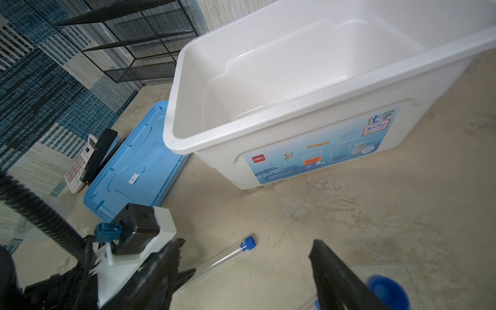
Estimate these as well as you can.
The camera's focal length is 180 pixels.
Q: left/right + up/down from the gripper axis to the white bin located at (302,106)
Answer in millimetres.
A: right by 50 mm and up by 54 mm
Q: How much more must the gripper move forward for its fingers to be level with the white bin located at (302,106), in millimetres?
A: 88 mm
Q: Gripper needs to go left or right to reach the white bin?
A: right
